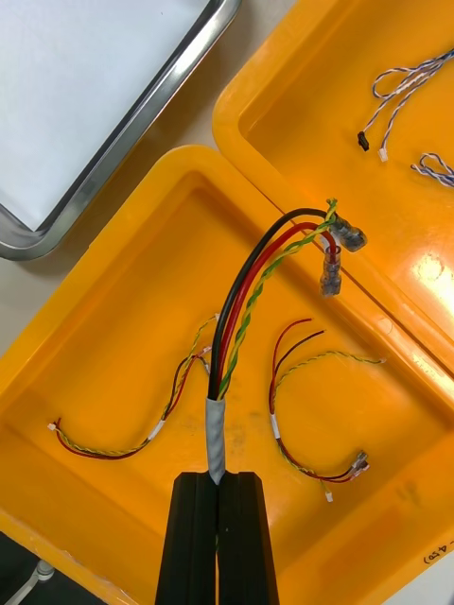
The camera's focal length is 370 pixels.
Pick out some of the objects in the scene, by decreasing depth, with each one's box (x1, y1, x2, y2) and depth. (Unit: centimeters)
- orange plastic tray: [0, 147, 454, 605]; 31.1 cm
- metal tray: [0, 0, 241, 260]; 26.9 cm
- orange plastic tray: [214, 0, 454, 373]; 26.9 cm
- blue white twisted cable: [358, 48, 454, 186]; 25.7 cm

